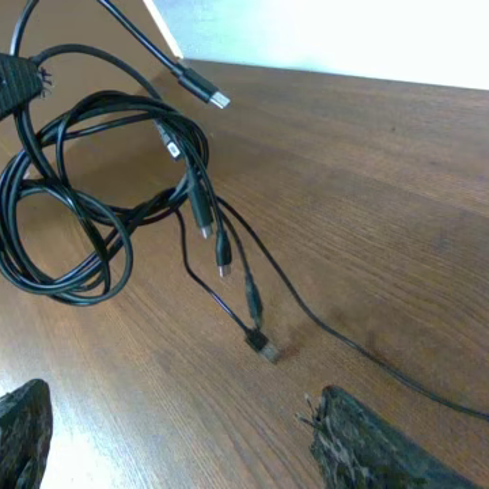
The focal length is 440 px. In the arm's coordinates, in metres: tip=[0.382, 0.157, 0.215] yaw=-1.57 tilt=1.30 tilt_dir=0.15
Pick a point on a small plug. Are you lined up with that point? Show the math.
Small plug: at (265, 348)
Spot straight below the gripper: below the picture
Offset right in the picture ≈ -0.048 m
Offset up in the picture ≈ 0.168 m
Picture right, in the arm's axes = (cos(yaw), sin(yaw)) = (cos(-1.57), sin(-1.57)) = (0.001, -1.000)
Picture up, in the arm's axes = (-sin(yaw), cos(yaw)) = (1.000, 0.001)
Move = offset right × picture right + offset up × picture up = -0.048 × (0.001, -1.000) + 0.168 × (1.000, 0.001) = (0.168, 0.048) m
Target = tip + move = (0.382, 0.157) + (0.168, 0.048) = (0.550, 0.205) m
Distance to move = √(0.168² + 0.048²) = 0.175 m
Lined up (within 0.02 m)? 0.175 ≥ 0.02, so no
